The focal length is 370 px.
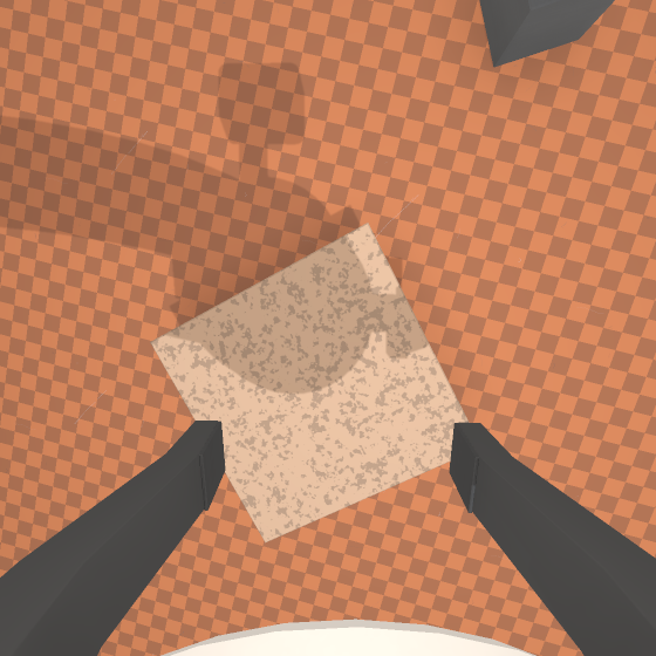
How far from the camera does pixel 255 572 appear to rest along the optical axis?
29.9cm

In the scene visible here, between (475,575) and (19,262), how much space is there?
42.2cm

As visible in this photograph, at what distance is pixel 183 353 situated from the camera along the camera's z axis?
21.7 cm

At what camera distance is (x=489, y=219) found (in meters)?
0.25

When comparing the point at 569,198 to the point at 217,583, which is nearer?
the point at 569,198

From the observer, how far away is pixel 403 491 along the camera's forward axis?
280 millimetres

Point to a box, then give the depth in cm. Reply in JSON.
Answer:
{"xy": [316, 385], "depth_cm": 21.3}

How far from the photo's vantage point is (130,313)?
0.28m

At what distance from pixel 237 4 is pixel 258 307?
20.7 cm

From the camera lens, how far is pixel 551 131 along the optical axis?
24.0 centimetres

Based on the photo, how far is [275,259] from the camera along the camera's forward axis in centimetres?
26.5

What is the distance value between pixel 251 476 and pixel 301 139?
222mm

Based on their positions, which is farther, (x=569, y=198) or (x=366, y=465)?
(x=569, y=198)

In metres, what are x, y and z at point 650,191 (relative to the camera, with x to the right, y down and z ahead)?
(0.209, -0.089, 0.240)

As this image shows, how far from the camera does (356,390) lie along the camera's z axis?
211mm

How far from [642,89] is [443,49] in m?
0.13

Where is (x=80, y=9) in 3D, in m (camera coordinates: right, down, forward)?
(-0.170, -0.218, 0.253)

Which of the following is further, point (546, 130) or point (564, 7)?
point (546, 130)
